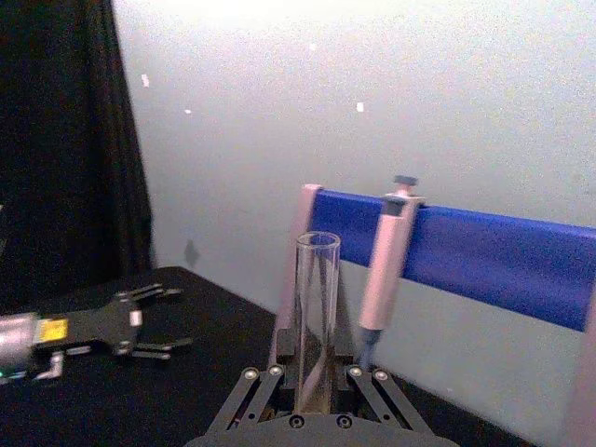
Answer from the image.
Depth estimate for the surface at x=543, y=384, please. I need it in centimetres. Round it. approx. 38 cm
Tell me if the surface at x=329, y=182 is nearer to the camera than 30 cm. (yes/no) no
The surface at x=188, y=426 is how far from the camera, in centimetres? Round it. approx. 43 cm
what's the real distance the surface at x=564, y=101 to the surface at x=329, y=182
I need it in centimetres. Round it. approx. 29 cm
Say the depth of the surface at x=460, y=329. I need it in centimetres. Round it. approx. 43 cm
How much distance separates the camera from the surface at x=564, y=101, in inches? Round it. approx. 13 in
